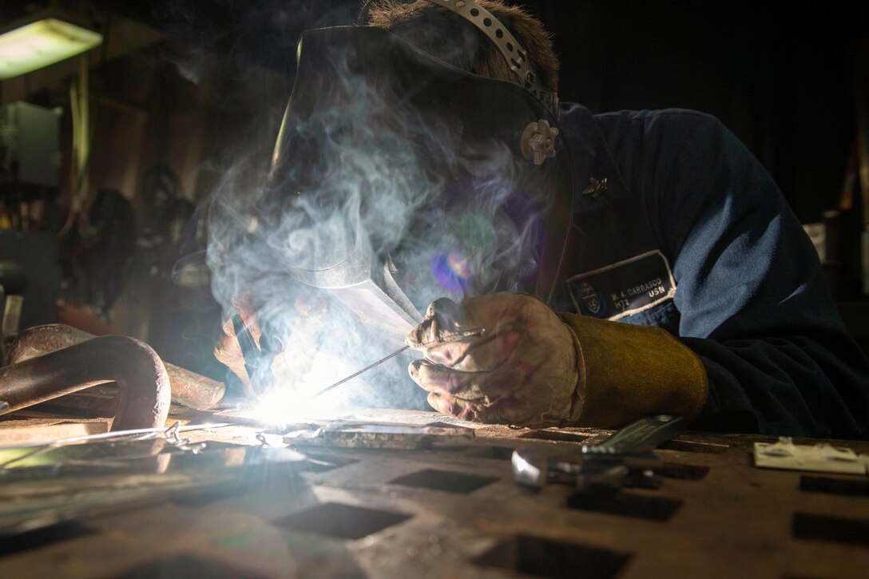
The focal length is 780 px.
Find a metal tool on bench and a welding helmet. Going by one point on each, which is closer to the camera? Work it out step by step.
Metal tool on bench: pixel (602, 460), depth ≈ 47.9 cm
Welding helmet: pixel (413, 180), depth ≈ 72.1 cm
Compare the depths: 47.9 < 72.1
Closer: metal tool on bench
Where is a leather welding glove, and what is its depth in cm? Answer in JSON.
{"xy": [551, 366], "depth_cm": 61.7}
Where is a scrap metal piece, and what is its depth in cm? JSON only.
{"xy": [70, 335], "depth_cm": 82.7}
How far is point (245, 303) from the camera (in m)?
0.951
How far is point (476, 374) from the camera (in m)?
0.627
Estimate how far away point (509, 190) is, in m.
0.743
